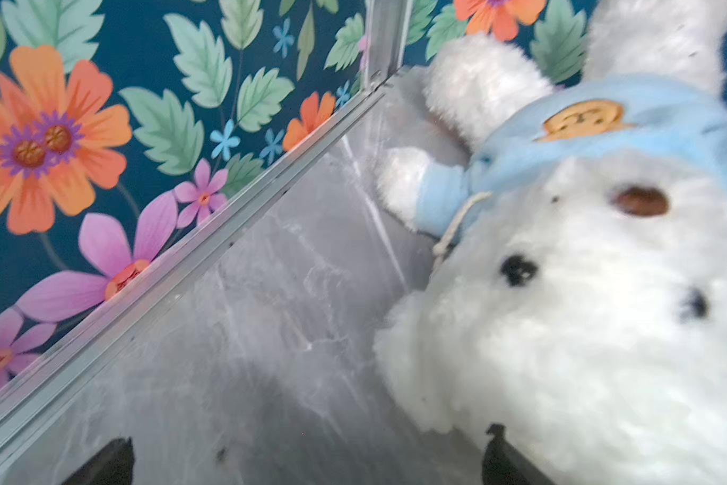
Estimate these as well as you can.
<question>What's the left-right and up-down distance between where the gripper is pointing and the bunny at x=593, y=349? I need it in cm.</question>
<answer>Right 8.6 centimeters, up 1.5 centimeters.</answer>
